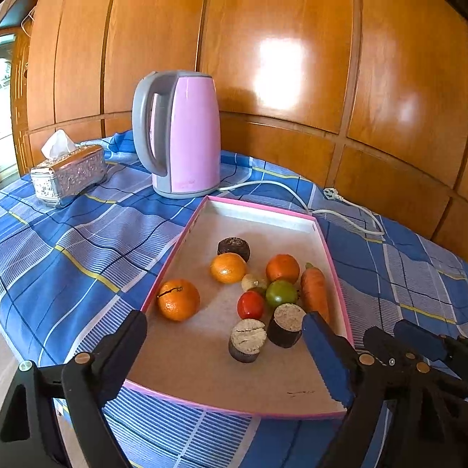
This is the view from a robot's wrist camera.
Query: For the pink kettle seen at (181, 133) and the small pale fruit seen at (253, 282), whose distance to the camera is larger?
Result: the pink kettle
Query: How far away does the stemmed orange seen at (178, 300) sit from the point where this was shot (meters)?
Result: It's about 0.186m away.
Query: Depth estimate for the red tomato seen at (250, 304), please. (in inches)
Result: Maybe 8.0in.
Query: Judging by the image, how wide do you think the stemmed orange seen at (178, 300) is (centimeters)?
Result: 4.0cm wide.
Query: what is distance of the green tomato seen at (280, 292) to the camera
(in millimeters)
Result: Around 211mm.
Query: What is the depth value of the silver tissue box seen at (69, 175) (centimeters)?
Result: Roughly 37.1cm.
